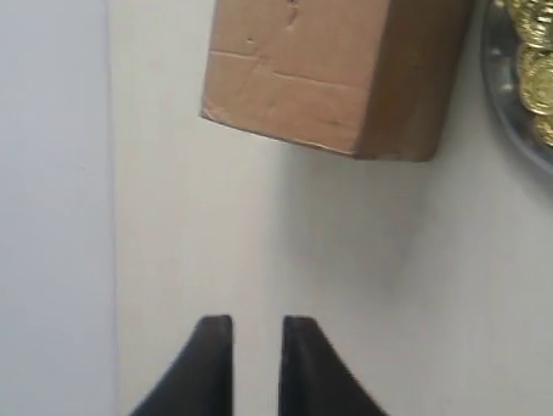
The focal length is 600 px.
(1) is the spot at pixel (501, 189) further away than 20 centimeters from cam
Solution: Yes
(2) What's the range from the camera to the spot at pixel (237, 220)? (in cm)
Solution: 54.2 centimeters
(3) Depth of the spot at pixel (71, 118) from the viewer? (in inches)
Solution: 23.7 inches
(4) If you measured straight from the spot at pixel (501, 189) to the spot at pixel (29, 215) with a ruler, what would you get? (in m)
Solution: 0.421 meters
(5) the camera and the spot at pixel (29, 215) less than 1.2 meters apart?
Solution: Yes
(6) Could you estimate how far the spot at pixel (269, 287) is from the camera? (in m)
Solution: 0.524 meters
